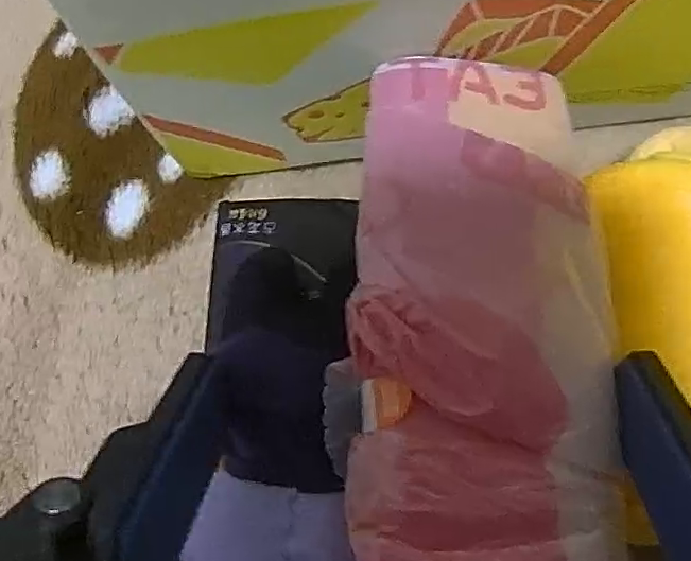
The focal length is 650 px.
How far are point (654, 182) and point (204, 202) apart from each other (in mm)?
125

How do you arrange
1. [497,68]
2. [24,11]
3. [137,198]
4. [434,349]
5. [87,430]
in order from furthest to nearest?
[24,11] > [137,198] > [87,430] > [497,68] > [434,349]

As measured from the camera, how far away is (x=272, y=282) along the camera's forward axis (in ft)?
0.480

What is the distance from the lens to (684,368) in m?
0.114

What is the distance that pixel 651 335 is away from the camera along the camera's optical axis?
0.391ft

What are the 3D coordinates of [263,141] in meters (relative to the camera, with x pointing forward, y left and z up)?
(0.170, 0.022, 0.036)

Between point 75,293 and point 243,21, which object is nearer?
point 243,21

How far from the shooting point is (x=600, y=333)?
4.41 inches

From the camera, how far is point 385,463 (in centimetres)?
10.3

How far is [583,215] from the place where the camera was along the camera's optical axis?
0.121 meters

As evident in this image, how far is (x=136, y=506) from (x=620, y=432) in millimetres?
79

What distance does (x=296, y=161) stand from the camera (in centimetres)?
18.2

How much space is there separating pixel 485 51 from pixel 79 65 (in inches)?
5.95

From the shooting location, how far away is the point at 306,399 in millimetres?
122

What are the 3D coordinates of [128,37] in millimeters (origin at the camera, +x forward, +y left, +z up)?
(123, 46, 48)

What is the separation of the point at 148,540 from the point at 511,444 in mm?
58

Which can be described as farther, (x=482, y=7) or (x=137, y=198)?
(x=137, y=198)

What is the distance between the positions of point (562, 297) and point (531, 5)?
61mm

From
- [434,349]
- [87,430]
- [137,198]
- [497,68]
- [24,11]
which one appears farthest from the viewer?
[24,11]

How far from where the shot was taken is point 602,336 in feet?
0.369

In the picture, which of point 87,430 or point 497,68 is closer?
point 497,68

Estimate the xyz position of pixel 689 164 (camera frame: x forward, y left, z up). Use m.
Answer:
(0.127, -0.075, 0.024)

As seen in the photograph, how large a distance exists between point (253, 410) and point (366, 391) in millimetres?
25
